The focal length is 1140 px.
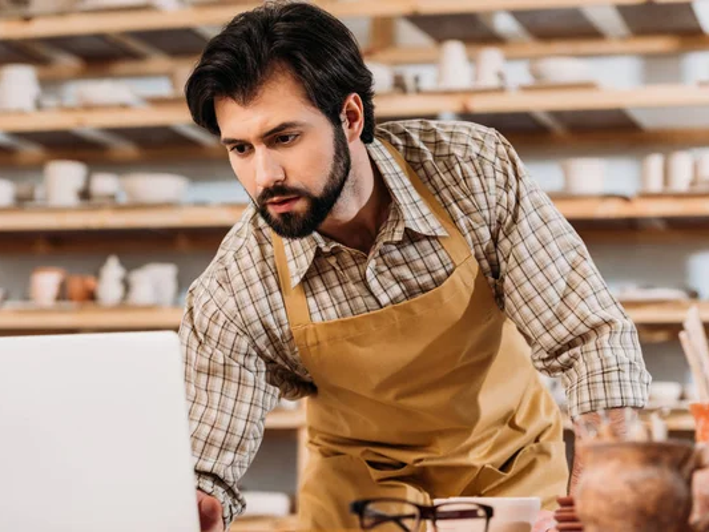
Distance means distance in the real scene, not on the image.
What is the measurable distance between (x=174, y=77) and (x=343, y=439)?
2.17 m

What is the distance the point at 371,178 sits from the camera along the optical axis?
76.6 inches

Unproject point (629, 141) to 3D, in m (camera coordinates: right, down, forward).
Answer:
(0.90, -0.41, 3.71)

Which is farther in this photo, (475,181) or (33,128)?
(33,128)

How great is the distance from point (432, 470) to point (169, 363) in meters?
0.82

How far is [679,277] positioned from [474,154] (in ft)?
6.34

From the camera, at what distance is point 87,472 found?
1207 mm

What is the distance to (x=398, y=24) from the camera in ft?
13.0

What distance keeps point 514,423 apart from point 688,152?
1932 millimetres

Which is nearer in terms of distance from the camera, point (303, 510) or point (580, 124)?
point (303, 510)

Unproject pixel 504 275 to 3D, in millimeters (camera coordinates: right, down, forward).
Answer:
(247, 16, 1868)

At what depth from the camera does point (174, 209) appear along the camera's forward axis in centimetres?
377

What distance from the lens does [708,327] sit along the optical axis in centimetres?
344

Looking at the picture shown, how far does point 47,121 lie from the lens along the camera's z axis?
12.9 ft

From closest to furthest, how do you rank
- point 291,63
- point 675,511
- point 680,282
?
point 675,511
point 291,63
point 680,282

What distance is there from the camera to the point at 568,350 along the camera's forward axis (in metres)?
1.78

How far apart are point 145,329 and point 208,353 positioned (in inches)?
80.4

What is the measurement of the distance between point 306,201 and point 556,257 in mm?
405

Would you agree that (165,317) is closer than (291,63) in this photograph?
No

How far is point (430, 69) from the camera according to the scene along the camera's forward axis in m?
3.94

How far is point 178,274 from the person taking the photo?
4135 millimetres

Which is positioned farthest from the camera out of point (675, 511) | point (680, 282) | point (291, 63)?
point (680, 282)

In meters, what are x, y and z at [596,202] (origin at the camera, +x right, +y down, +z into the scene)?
(0.72, -0.19, 3.39)
